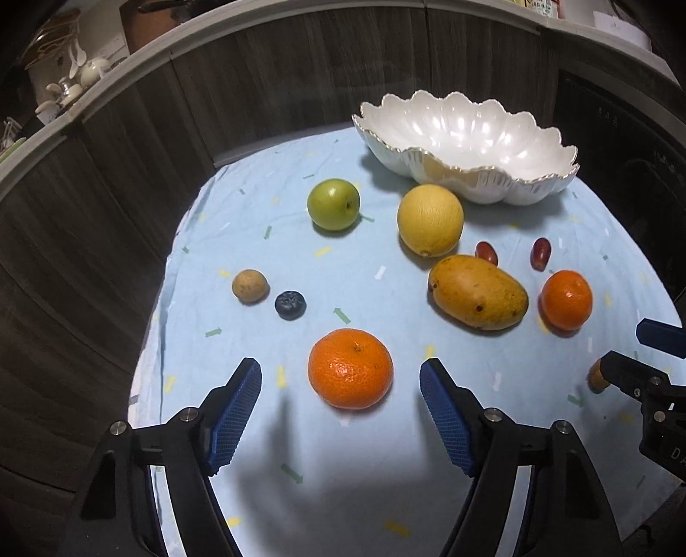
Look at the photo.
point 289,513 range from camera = 10.6 centimeters.
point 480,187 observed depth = 19.9 centimeters.
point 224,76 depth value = 43.9 centimeters.
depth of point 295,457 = 12.9 centimeters.
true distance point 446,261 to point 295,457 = 15.8 centimeters.
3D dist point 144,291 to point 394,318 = 90.4 centimeters.
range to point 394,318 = 18.3 centimeters.
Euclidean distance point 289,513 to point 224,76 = 73.1 centimeters.
